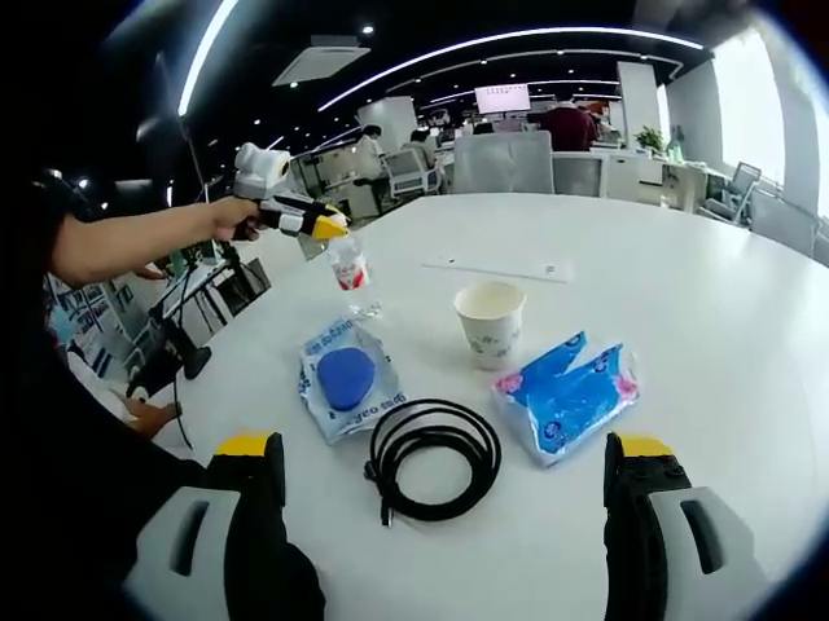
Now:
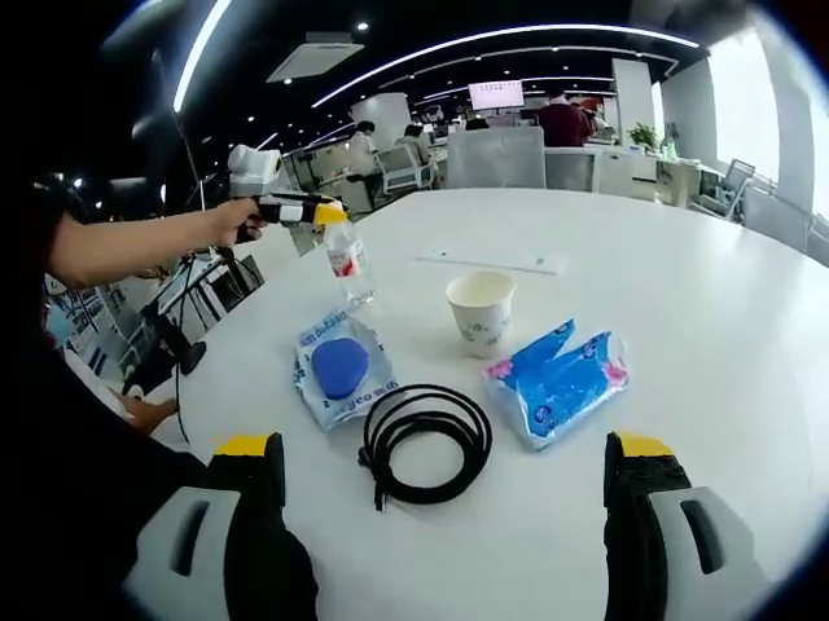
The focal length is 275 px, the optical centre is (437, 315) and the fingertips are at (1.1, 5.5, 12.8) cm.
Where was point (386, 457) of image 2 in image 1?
[393, 472]
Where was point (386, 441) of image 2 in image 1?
[393, 456]
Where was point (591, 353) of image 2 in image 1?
[602, 367]
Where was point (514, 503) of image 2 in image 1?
[523, 520]
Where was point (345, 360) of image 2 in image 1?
[351, 370]
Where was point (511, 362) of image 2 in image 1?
[520, 376]
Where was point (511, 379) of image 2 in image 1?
[520, 394]
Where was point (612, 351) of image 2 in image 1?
[622, 363]
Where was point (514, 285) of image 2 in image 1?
[524, 297]
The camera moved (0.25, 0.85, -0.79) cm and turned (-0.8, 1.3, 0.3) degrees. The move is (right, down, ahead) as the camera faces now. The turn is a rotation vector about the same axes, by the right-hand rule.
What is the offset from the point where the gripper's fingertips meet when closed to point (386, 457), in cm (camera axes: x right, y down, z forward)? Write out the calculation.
Match in image 1: (393, 472)
Lens distortion: too large to triangulate
Depth ~ 24.0 cm
Right of the camera ~ -5.0 cm
Down from the camera ~ 13.9 cm
From the fingertips = (right, down, depth) - fingertips = (-5.0, 13.9, 24.0) - (1.1, 5.5, 12.8) = (-6.1, 8.4, 11.2) cm
Between the fingers? no
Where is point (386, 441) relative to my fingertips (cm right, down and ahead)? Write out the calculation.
Match in image 1: (393, 456)
Lens distortion: too large to triangulate
Depth ~ 25.2 cm
Right of the camera ~ -5.1 cm
Down from the camera ~ 12.7 cm
From the fingertips = (right, down, depth) - fingertips = (-5.1, 12.7, 25.2) - (1.1, 5.5, 12.8) = (-6.2, 7.2, 12.4) cm
Between the fingers? no
